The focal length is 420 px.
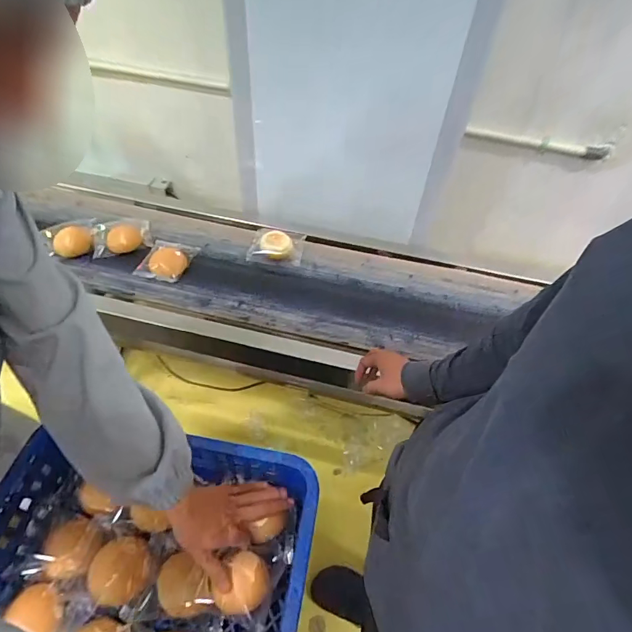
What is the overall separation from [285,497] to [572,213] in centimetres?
136.3

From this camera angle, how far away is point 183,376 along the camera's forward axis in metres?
1.564

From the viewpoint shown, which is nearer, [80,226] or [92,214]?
[80,226]

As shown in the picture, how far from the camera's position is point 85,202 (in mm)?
1135

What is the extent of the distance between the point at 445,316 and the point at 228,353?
475 mm

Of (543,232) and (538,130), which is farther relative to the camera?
(543,232)

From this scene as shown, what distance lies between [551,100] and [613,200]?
41.8cm

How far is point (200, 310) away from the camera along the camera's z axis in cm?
92.9

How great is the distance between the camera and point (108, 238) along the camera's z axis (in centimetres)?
101.2

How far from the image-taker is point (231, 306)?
3.065ft

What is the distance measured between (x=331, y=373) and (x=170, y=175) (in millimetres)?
1650

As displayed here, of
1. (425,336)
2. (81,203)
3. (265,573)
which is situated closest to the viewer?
(265,573)

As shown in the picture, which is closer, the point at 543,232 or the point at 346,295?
the point at 346,295

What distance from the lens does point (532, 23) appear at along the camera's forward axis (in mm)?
999

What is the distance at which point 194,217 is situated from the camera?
113.6 cm

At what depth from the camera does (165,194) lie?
2.183 meters

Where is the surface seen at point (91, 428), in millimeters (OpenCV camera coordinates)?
(-268, 134, 499)

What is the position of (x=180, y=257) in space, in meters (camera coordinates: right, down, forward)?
(-0.313, -0.134, 0.966)

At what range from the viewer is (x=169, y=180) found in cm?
212.0

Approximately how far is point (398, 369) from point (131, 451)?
398 millimetres

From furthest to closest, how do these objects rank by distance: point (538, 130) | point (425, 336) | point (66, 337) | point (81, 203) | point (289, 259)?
point (538, 130)
point (81, 203)
point (289, 259)
point (425, 336)
point (66, 337)

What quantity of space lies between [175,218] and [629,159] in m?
1.422

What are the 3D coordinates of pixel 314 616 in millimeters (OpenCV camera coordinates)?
(-4, 834, 1160)
